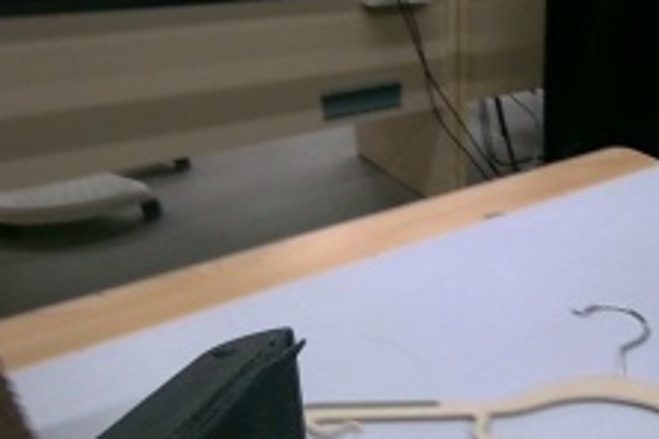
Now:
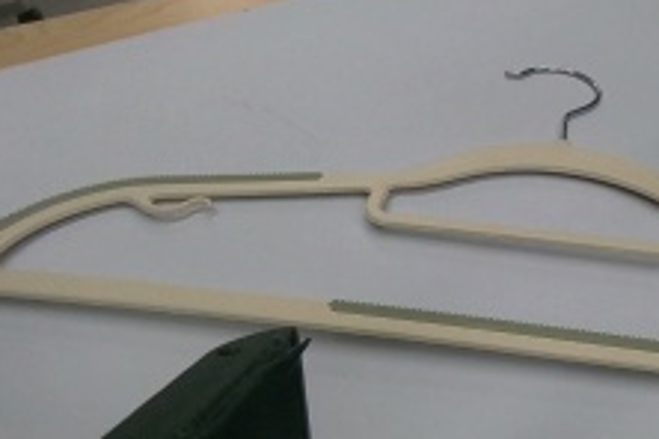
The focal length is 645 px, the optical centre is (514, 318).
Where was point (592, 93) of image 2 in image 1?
[642, 329]
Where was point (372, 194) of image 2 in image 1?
[478, 419]
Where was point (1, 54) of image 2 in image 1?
[192, 291]
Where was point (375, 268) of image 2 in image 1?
out of view
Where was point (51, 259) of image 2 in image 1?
out of view
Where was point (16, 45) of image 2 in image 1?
[201, 283]
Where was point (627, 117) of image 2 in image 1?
out of view
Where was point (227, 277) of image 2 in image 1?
out of view
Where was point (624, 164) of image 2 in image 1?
out of view
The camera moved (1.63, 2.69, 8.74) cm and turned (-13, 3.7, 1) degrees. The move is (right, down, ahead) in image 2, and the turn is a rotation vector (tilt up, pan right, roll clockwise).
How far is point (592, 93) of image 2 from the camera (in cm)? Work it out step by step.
Same point in image 1: (642, 329)
Lens distortion: small
Without the rotation = (642, 329) rotated by (13, -3.7, -1) degrees = (600, 179)
Disparity in y = 179 - 93 = 86 px
Pixels from centre = 179 - 318 = -139 px
Depth = (focal length * move down - pixels from centre * move ahead) / disparity = (645 * 2.69 - (-139) * 8.74) / 86 = (1735.05 - (-1214.86)) / 86 = 2949.91 / 86 = 34.3 cm
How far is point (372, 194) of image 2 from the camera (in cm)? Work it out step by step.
Same point in image 1: (478, 419)
Lens distortion: small
Without the rotation = (478, 419) rotated by (13, -3.7, -1) degrees = (437, 273)
Disparity in y = 273 - 194 = 79 px
Pixels from centre = 273 - 318 = -45 px
Depth = (focal length * move down - pixels from centre * move ahead) / disparity = (645 * 2.69 - (-45) * 8.74) / 79 = (1735.05 - (-393.3)) / 79 = 2128.35 / 79 = 26.9 cm
